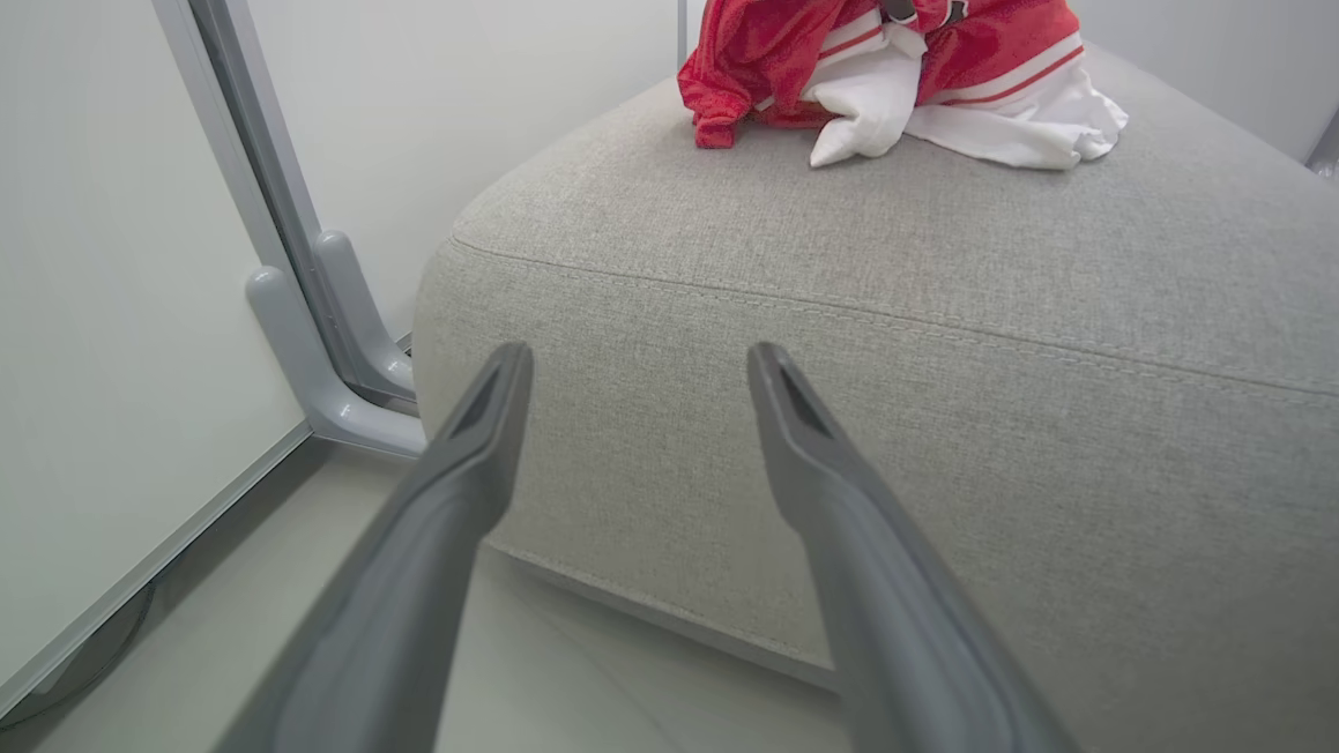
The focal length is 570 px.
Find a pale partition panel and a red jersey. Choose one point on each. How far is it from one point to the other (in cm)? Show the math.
Pale partition panel: pixel (56, 209), depth ≈ 35.8 cm
Red jersey: pixel (841, 49), depth ≈ 31.0 cm
Gap in the image plane ≈ 51.0 cm
Depth gap = 35.8 - 31.0 = 4.8 cm
Straight-line distance = √(gap in the image plane² + depth gap²) = √(51.0² + 4.8²) = 51.2 cm
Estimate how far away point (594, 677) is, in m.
0.436
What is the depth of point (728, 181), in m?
0.313
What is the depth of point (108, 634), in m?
0.458
